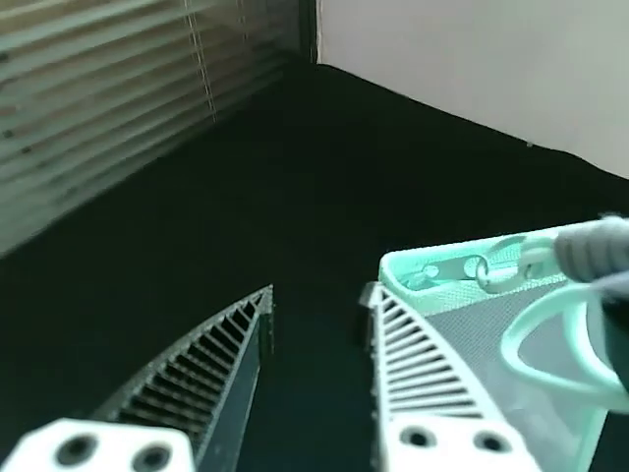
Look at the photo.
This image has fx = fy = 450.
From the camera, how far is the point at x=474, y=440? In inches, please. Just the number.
3.1

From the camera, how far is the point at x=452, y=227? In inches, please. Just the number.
17.7

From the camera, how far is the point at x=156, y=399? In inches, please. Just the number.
3.4

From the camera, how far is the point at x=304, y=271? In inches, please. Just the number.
16.1

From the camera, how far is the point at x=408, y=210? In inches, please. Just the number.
18.1

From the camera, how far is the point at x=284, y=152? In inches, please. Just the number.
20.0

